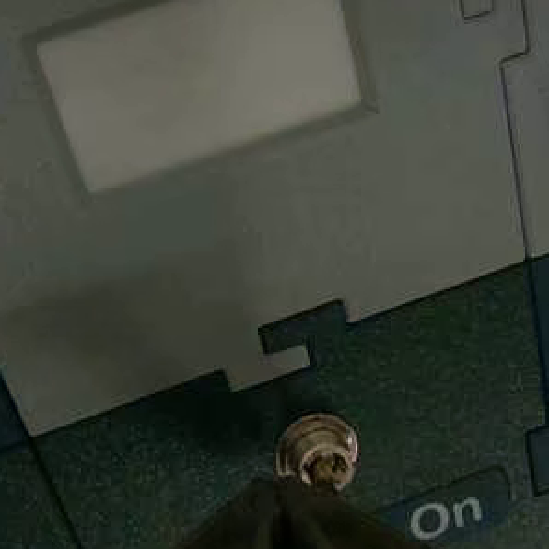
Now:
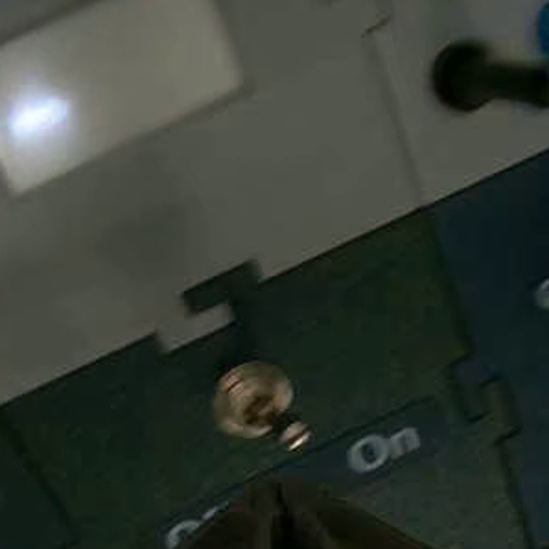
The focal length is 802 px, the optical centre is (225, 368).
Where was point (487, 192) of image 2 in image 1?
out of view
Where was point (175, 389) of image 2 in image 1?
[234, 436]
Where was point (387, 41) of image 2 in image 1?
[522, 74]
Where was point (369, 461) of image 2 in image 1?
[428, 530]
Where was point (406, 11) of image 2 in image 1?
[546, 44]
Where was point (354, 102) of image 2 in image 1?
[476, 137]
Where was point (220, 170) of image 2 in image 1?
[322, 195]
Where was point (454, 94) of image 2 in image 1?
out of view
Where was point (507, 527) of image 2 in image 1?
out of view
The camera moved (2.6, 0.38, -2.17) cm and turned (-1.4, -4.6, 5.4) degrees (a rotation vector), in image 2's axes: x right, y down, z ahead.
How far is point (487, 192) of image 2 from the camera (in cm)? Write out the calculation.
In image 1: out of view, so can't triangulate
Depth by eye ≈ 17.1 cm
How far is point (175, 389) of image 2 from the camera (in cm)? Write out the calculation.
In image 1: (234, 436)
Lens distortion: small
Corrected for the turn = (234, 436) rotated by (1.4, 4.6, -5.4) degrees = (304, 412)
Disparity in x = 304 - 175 = 129 px
Pixels from centre = 304 - 225 = 79 px
Depth = (focal length × move right - pixels from centre × move ahead) / disparity = (802 × 2.6 - 79 × (-2.17)) / 129 = (2085.2 - (-171.43)) / 129 = 2256.63 / 129 = 17.5 cm
